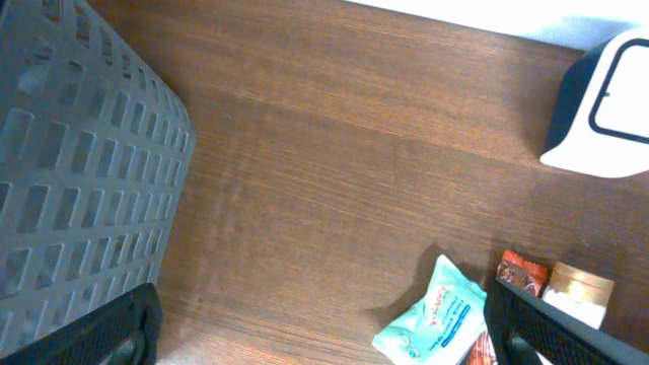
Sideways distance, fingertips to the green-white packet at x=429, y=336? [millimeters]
109 right
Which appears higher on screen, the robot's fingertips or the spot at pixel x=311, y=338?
the robot's fingertips
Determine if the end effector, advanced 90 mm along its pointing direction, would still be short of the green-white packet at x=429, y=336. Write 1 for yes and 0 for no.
1
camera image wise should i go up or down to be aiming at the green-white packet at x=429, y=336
down
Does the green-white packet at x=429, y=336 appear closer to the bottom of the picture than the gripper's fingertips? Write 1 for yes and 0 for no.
1
